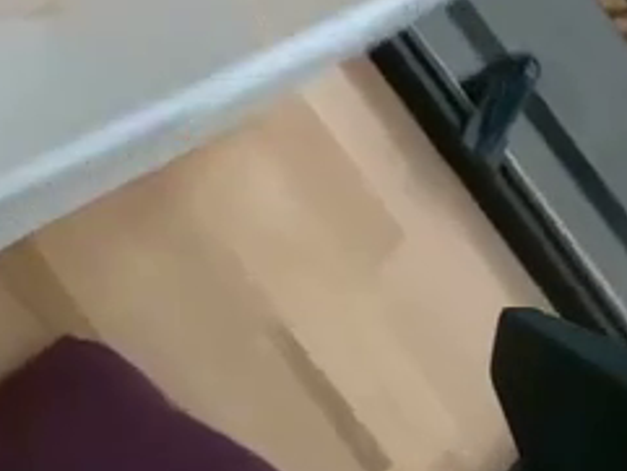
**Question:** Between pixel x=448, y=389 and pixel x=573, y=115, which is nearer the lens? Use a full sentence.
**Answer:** Of pixel x=573, y=115 and pixel x=448, y=389, nearest the camera position is pixel x=448, y=389.

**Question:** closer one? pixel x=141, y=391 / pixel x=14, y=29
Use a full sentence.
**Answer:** Measured from the camera, the closer of pixel x=141, y=391 and pixel x=14, y=29 is pixel x=141, y=391.

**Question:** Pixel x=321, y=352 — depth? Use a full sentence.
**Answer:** The camera sees pixel x=321, y=352 at a depth of 15.7 inches.

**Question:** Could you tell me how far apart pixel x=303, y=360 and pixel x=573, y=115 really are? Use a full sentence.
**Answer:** The direct distance between pixel x=303, y=360 and pixel x=573, y=115 works out to 67.5 inches.

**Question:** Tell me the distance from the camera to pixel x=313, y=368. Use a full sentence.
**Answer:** The camera depth at pixel x=313, y=368 is 15.6 inches.

